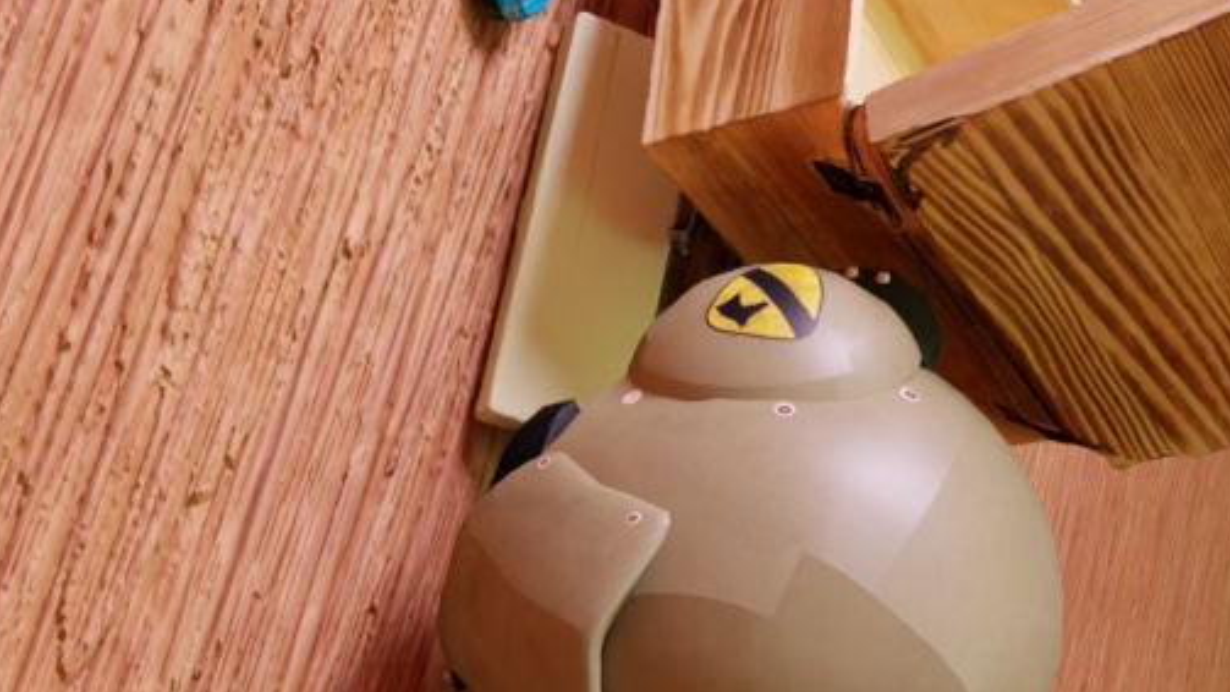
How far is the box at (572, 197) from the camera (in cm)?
99.1
